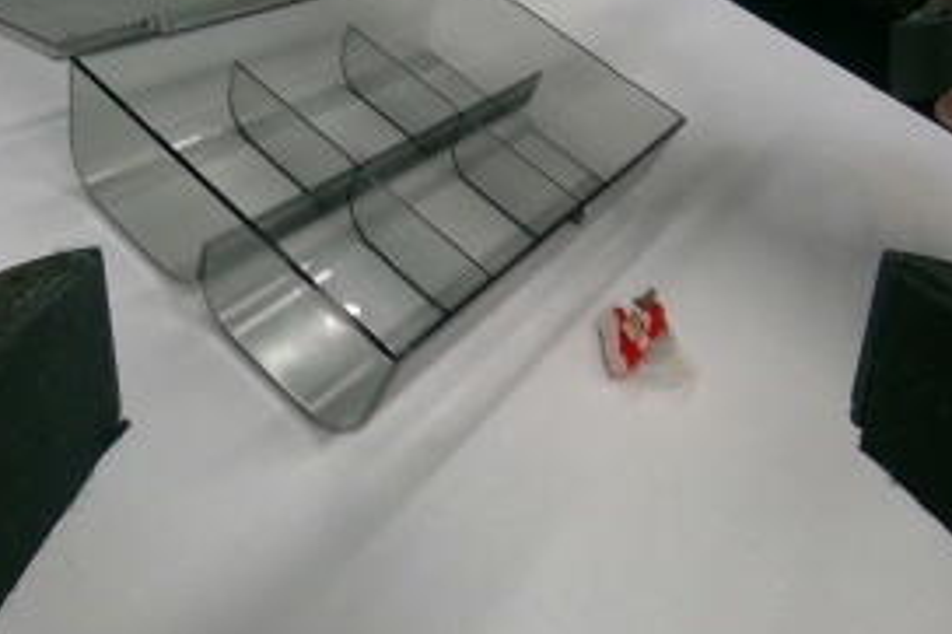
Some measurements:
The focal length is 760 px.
Question: Quick check: width of the ornament in centimetres?
Answer: 2.3 centimeters

Question: What's the range from the camera to the ornament in centimetres?
Answer: 24.9 centimeters

